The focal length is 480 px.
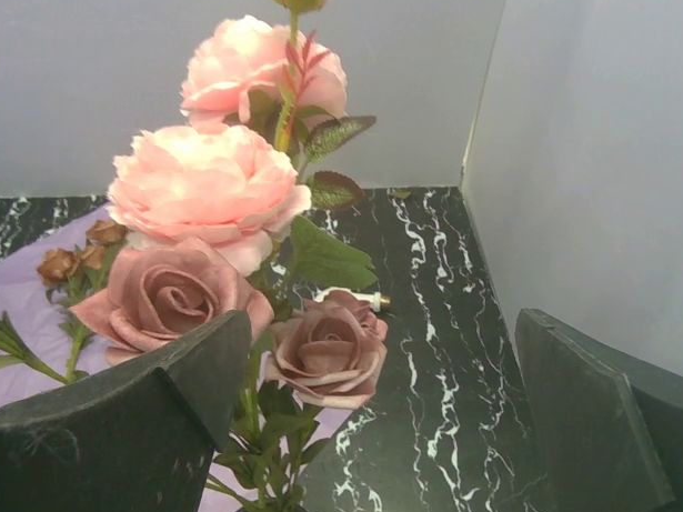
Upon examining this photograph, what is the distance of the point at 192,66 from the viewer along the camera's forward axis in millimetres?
215

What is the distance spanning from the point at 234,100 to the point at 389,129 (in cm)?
59.6

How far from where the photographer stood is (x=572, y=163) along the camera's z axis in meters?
0.456

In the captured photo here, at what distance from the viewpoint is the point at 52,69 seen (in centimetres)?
67.3

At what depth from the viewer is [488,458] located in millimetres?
557

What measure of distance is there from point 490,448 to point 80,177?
2.407 feet

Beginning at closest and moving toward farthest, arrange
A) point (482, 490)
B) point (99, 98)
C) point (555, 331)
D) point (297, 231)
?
1. point (555, 331)
2. point (297, 231)
3. point (482, 490)
4. point (99, 98)

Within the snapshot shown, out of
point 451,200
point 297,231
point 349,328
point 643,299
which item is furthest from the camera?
point 451,200

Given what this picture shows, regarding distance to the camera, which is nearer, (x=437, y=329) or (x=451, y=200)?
(x=437, y=329)

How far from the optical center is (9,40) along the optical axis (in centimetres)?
64.3

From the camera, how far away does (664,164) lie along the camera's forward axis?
32.3 centimetres

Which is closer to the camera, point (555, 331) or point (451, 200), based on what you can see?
point (555, 331)

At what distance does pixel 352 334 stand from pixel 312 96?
0.349ft

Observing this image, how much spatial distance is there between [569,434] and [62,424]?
0.096m

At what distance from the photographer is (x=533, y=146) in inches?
21.57

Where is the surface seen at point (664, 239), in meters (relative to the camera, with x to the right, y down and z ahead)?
(0.234, -0.012, 0.325)

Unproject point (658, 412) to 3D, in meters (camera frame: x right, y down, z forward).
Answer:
(0.048, 0.024, 0.067)

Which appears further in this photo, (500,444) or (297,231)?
(500,444)

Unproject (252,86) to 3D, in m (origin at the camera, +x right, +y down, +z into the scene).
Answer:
(-0.036, -0.071, 0.205)

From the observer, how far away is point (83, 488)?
0.234 ft

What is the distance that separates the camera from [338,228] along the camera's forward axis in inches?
31.56

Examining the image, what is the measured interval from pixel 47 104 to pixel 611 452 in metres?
0.815

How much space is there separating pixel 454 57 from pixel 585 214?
0.364m
